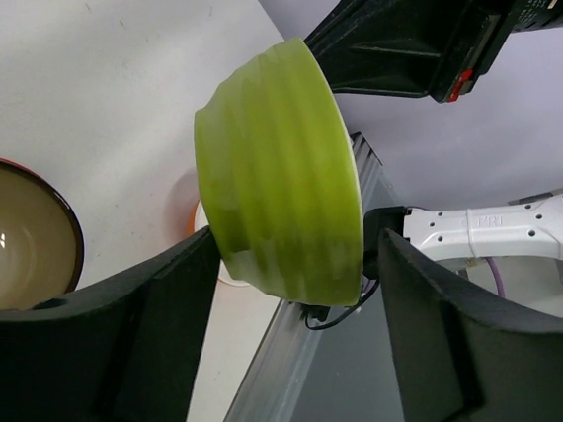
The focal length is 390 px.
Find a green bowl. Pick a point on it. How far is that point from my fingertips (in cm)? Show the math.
Where the fingertips would meet: pixel (299, 236), depth ≈ 14.9 cm
Green bowl: pixel (280, 190), depth ≈ 11.3 cm
Forward = object depth − fingertip depth = 11.3 − 14.9 = -3.6 cm
Right of the fingertips ≈ -0.4 cm
Down from the fingertips ≈ -1.8 cm
Distance = √(forward² + right² + down²) = √((-3.6)² + (-0.4)² + (-1.8)²) = 4.0 cm
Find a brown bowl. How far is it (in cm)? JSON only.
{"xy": [40, 229], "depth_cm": 25.4}
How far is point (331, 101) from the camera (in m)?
0.11
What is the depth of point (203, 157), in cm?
13.0
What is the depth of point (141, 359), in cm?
8.3
